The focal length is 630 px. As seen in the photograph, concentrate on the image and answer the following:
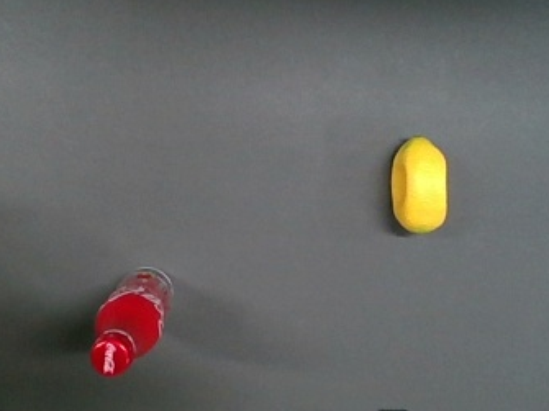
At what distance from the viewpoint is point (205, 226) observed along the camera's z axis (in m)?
0.60

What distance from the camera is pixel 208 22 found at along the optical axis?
587 millimetres

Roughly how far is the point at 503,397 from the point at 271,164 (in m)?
0.33

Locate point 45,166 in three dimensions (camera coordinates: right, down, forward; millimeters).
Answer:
(-219, -38, 587)

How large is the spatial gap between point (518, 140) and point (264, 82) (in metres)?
0.25

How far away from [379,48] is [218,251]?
24.4cm

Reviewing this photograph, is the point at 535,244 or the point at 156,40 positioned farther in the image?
the point at 535,244

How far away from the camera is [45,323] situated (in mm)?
600

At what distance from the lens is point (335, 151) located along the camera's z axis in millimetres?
606

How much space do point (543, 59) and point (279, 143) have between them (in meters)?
0.26

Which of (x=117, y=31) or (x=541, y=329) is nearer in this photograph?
(x=117, y=31)

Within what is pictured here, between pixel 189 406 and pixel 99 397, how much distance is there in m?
0.09

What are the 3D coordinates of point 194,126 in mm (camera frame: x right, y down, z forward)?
(-77, -74, 594)

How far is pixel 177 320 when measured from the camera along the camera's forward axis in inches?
23.98

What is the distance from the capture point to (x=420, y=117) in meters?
0.61

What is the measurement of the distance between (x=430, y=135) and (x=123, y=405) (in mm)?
396

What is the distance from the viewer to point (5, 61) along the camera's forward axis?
575 mm

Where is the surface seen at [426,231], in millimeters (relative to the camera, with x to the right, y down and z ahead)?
(137, 24, 584)

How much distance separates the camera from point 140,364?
61.0 centimetres

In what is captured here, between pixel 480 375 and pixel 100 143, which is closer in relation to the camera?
pixel 100 143

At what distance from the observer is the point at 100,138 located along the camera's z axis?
58.9 cm
